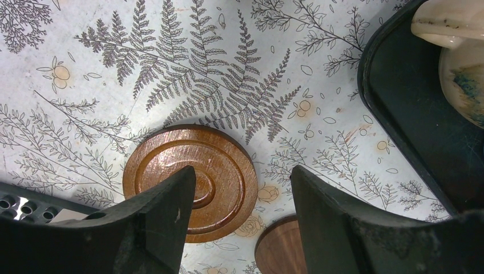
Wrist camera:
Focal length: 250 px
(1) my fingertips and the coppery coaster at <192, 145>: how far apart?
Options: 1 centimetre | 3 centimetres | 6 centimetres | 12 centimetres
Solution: 6 centimetres
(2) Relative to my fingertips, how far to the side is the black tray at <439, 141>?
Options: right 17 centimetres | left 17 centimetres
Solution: right 17 centimetres
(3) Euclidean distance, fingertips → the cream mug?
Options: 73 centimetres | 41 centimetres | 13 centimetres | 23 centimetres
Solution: 13 centimetres
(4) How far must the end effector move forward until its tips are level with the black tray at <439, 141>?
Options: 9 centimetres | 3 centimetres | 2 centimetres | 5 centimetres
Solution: 5 centimetres
